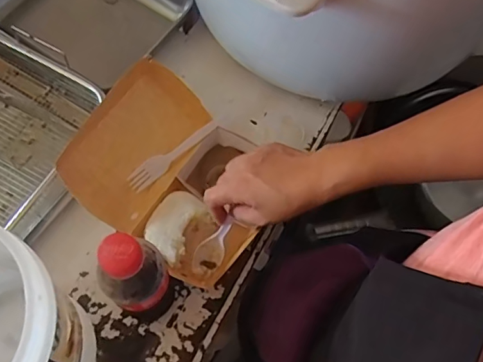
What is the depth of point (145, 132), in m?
0.503
